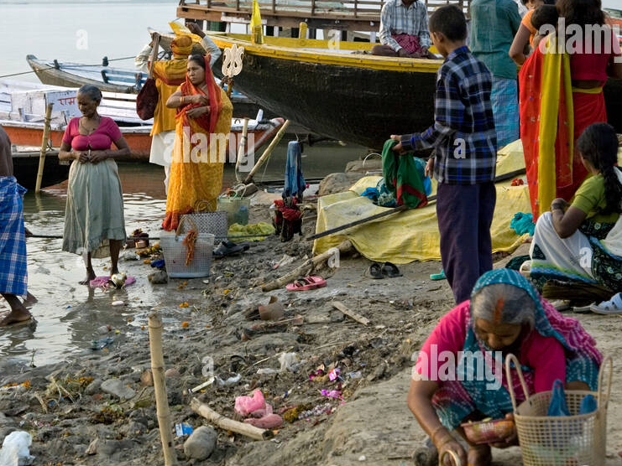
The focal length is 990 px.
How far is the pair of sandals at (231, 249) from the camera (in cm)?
877.3
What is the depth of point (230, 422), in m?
4.566
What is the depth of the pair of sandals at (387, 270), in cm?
678.1
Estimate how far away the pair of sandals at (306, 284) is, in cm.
694.9
